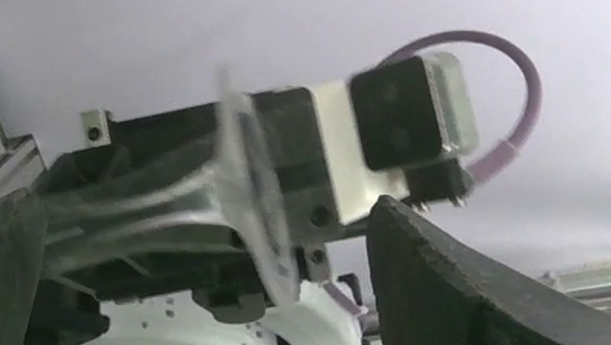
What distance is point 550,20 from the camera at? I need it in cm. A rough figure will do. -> About 67 cm from the camera.
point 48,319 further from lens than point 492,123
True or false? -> False
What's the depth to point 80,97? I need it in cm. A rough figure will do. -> 70 cm, roughly.
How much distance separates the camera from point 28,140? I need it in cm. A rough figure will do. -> Roughly 71 cm.
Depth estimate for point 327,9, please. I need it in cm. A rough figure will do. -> It's 66 cm away.
